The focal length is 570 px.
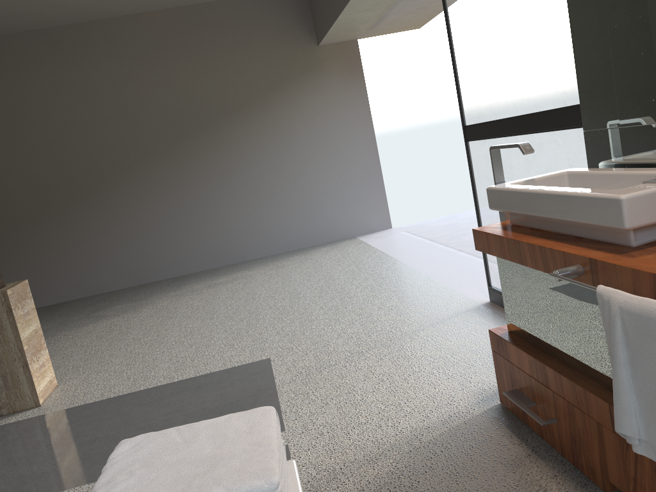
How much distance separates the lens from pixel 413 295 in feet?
13.0

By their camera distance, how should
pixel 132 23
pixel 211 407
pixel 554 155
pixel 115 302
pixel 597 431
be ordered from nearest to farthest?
1. pixel 597 431
2. pixel 211 407
3. pixel 554 155
4. pixel 115 302
5. pixel 132 23

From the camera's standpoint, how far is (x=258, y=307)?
4.50 m

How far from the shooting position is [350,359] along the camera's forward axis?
3014mm

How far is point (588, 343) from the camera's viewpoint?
5.31ft

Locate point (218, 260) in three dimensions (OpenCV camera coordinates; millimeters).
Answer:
(-1311, 241, 6816)

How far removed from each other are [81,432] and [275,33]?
5.12m

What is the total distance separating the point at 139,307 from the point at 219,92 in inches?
105

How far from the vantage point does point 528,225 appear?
1.93m

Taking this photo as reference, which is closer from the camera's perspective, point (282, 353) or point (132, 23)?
point (282, 353)

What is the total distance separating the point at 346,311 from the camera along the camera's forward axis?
3.91 meters

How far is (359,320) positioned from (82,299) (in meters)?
4.15

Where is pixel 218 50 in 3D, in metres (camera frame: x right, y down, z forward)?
(-1.26, -2.18, 6.53)

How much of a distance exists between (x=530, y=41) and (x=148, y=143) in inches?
165

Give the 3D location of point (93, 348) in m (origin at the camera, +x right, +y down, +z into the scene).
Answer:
(-1.77, 0.82, 4.27)

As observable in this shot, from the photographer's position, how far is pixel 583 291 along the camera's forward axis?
1585 mm

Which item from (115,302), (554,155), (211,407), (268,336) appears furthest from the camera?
(115,302)

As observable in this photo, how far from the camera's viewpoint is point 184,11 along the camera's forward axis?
6.42m

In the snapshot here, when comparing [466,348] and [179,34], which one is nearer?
[466,348]

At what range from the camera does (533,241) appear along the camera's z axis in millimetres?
1735

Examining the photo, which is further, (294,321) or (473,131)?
(294,321)

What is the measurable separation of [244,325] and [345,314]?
759mm

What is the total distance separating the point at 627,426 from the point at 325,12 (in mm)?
5471
